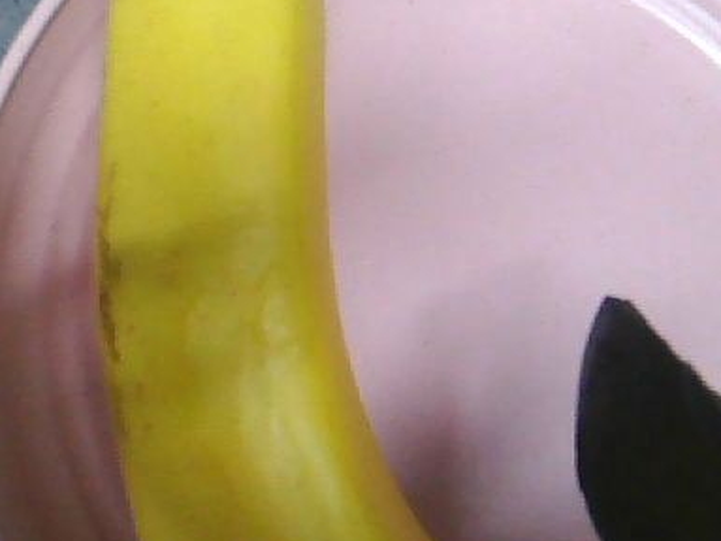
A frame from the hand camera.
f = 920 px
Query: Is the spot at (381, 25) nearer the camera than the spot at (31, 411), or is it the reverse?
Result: The spot at (31, 411), I think.
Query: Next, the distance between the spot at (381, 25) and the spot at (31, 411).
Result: Roughly 104 mm.
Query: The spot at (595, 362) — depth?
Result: 108 mm, roughly.
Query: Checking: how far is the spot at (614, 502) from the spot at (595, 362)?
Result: It comes to 15 mm.
